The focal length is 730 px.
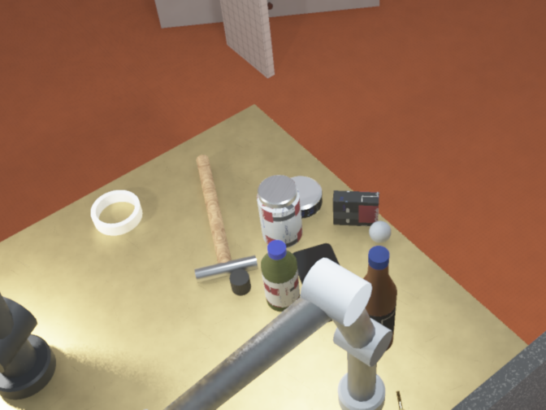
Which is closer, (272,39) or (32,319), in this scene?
(32,319)

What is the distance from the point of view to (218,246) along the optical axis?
131.3cm

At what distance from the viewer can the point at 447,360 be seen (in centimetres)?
115.3

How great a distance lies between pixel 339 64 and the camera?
8.637ft

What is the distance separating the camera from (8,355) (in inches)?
42.93

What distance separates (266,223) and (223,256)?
0.329 feet

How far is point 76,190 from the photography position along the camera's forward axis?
2.330 meters

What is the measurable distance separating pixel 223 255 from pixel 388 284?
0.354m

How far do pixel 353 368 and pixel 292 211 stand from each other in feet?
1.093

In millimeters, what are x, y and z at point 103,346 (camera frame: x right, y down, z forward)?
(-283, 238, 1226)

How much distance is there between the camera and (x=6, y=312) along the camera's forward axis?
3.511 feet

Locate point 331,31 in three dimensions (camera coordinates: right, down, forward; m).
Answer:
(0.225, -0.663, 2.766)

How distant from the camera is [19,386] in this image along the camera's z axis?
1153 mm

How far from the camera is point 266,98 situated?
100.13 inches

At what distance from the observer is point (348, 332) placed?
2.918 ft

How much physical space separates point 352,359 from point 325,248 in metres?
0.339

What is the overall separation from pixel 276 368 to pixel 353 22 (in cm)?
191.1

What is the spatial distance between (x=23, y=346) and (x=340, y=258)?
1.796 ft

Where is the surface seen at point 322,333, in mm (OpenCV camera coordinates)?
(82, 214, 1205)
